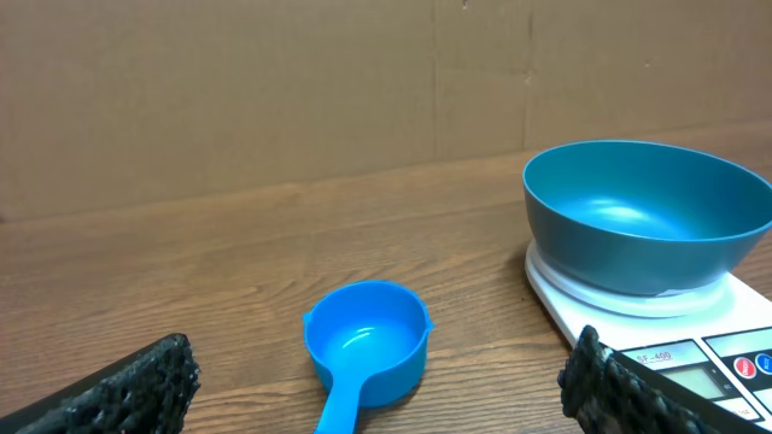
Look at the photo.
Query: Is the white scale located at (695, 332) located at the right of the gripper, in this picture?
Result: Yep.
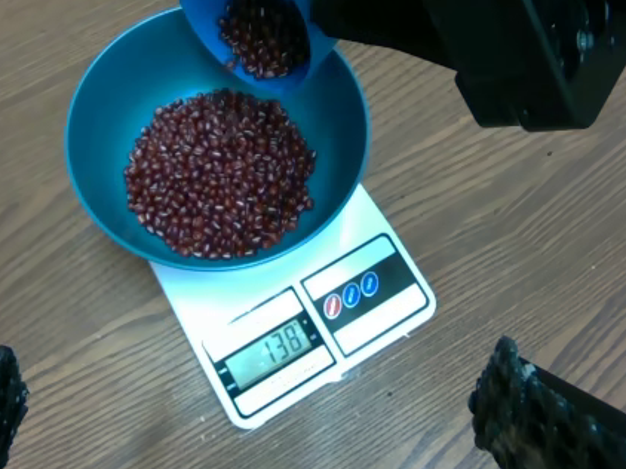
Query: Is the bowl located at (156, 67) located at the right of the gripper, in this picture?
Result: Nope.
